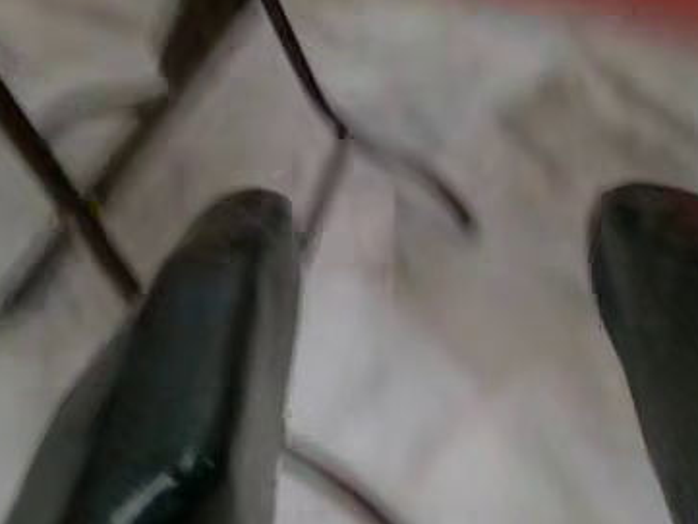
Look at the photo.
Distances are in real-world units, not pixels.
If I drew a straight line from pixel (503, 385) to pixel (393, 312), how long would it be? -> They're about 0.158 meters apart.
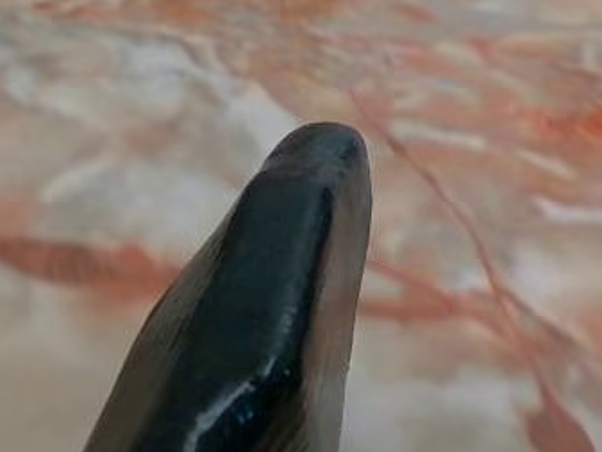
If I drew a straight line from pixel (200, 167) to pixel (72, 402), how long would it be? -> They're about 0.094 meters apart.
